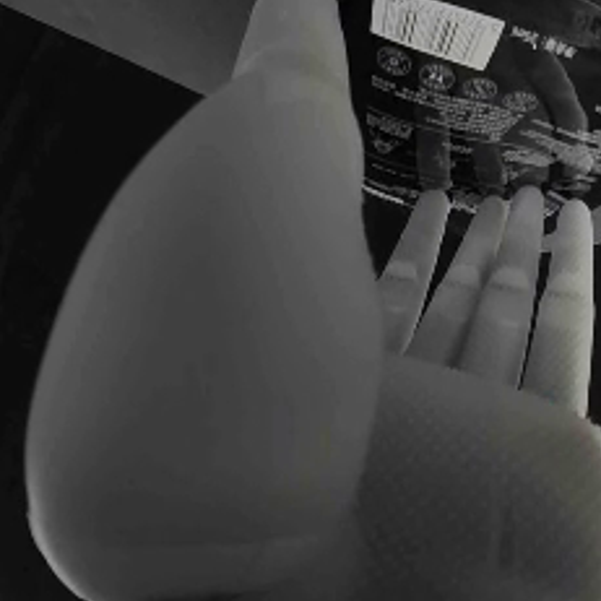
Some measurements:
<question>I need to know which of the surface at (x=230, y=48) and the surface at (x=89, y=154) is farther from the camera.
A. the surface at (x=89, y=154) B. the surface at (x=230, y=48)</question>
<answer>A</answer>
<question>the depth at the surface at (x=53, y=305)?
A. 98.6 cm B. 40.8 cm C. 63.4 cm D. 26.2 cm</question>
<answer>C</answer>
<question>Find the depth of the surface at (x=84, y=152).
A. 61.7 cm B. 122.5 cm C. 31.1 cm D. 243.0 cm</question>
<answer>A</answer>
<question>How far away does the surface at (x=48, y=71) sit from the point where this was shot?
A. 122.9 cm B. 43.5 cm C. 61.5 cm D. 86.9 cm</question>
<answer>C</answer>
